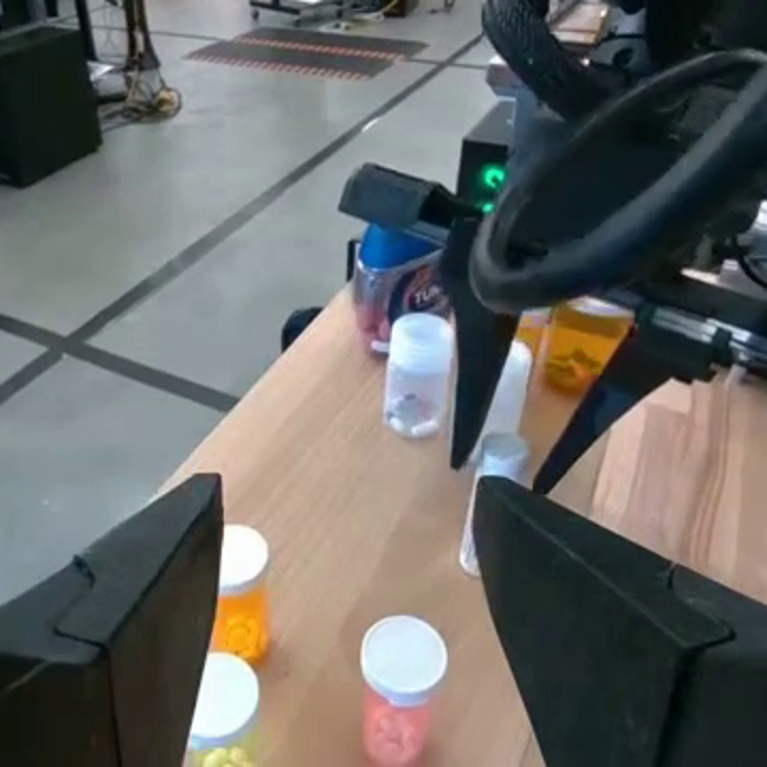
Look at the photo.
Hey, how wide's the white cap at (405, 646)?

The estimated width of the white cap at (405, 646) is 2.6 cm.

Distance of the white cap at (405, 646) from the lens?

The z-distance from the camera to the white cap at (405, 646) is 21.3 cm.

